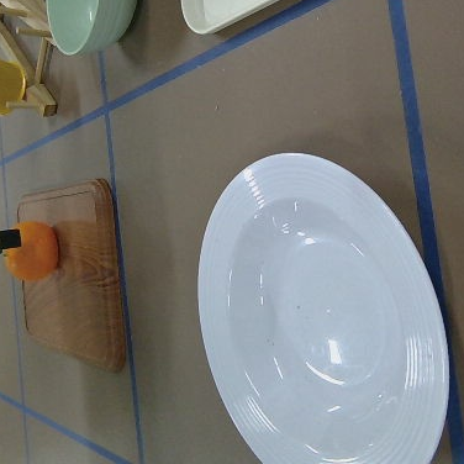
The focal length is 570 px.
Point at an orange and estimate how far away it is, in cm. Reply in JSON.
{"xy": [31, 261], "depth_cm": 70.3}
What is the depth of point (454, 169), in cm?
31.4
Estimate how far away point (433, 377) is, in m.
0.291
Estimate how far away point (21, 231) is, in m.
0.711
